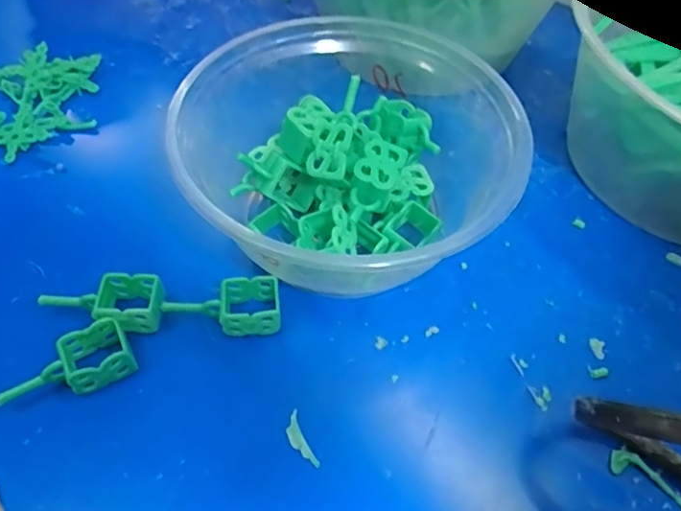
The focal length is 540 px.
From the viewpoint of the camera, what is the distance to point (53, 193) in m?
0.26

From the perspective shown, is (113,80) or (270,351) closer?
(270,351)

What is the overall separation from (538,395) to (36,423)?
0.19 m

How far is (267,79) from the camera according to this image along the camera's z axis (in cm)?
24.7

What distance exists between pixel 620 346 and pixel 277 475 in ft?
0.48

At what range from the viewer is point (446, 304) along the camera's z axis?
231 mm

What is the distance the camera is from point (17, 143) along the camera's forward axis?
0.27 m

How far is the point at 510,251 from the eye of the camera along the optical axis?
0.815 feet

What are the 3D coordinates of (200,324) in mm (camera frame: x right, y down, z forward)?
(-57, 28, 219)

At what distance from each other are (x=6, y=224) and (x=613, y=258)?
0.904 feet

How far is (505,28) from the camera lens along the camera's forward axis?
0.28 metres

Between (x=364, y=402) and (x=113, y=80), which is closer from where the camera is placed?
(x=364, y=402)

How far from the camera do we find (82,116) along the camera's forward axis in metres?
0.29

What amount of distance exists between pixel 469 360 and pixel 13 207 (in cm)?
21.7

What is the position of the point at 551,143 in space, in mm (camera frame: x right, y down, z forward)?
(114, -61, 293)

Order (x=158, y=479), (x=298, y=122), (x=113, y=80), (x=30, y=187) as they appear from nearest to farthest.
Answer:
(x=158, y=479) < (x=298, y=122) < (x=30, y=187) < (x=113, y=80)

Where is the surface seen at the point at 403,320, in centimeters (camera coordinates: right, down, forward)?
(2.6, 2.7, 22.5)

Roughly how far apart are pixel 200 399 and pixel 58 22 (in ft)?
0.88

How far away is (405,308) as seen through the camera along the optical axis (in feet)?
0.75

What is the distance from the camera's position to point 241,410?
0.658 feet

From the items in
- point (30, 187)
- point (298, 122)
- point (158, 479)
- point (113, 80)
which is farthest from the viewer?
point (113, 80)

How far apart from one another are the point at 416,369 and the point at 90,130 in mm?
205

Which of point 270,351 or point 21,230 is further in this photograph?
point 21,230
